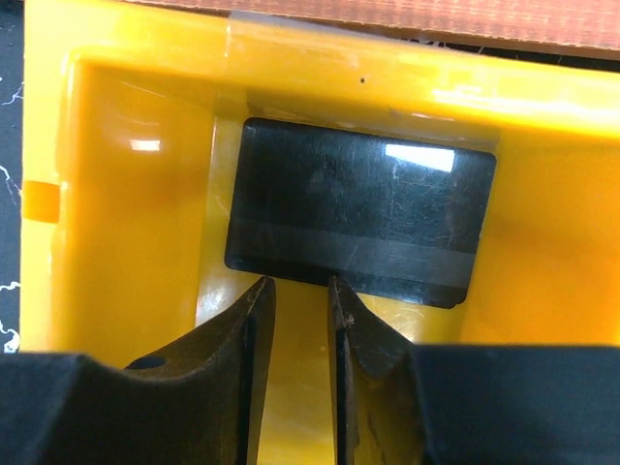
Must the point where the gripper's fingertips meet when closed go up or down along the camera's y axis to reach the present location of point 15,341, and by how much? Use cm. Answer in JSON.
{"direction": "down", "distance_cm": 2.4}

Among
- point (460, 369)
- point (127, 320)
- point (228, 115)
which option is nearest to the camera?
point (460, 369)

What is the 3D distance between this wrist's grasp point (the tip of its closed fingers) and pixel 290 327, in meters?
0.02

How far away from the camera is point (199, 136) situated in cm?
12.8

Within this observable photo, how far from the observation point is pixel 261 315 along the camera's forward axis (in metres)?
0.12

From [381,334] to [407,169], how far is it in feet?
0.22

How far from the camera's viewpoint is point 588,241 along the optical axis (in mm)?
82

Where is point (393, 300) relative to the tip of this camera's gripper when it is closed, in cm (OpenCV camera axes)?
(3.4, 0.5, 0.1)

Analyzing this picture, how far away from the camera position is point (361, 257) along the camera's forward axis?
14.7 centimetres

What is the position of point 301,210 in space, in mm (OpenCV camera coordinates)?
(-3, -7, 144)

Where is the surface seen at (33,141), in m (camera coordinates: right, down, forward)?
(-0.048, -0.016, 0.074)

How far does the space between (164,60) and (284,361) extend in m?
0.12

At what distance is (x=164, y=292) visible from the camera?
125mm

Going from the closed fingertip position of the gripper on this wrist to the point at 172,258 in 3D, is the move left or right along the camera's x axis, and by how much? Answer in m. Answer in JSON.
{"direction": "left", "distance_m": 0.037}

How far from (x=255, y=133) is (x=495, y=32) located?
7.7 cm

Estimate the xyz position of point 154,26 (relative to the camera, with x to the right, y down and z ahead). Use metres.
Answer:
(-0.025, -0.034, 0.069)

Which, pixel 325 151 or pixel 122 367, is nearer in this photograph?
pixel 122 367

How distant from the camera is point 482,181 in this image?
0.455 feet

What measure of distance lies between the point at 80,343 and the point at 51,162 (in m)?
0.04

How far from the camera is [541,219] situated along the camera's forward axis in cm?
10.1

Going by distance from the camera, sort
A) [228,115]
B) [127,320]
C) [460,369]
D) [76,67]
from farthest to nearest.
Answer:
[228,115]
[127,320]
[76,67]
[460,369]

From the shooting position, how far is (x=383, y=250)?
14.7 cm

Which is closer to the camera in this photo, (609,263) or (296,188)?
(609,263)

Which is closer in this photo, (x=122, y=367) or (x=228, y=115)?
(x=122, y=367)

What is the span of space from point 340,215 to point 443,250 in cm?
3.8

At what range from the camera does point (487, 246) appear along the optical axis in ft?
0.43

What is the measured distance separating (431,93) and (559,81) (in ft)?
0.07
